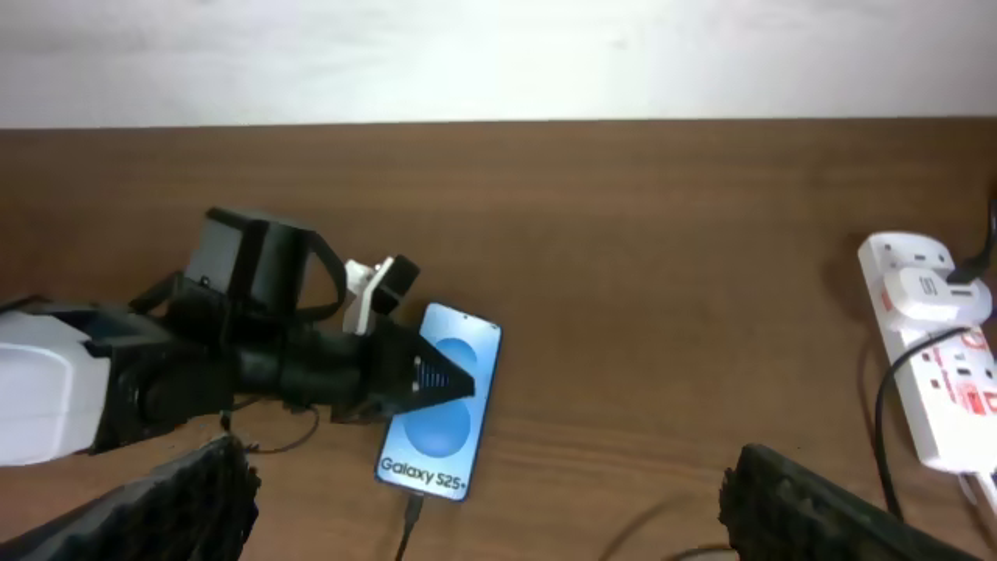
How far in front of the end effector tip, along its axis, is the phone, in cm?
24.9 cm.
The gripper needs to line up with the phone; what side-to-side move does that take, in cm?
5.1 cm to the left.
